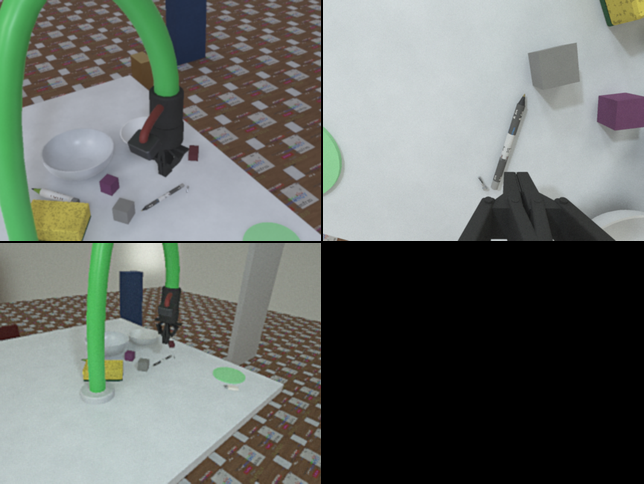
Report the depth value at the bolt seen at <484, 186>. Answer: 226 mm
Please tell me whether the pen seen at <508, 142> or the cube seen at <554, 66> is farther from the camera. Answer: the pen
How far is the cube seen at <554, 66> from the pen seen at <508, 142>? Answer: 87 mm
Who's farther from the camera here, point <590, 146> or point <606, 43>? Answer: point <590, 146>
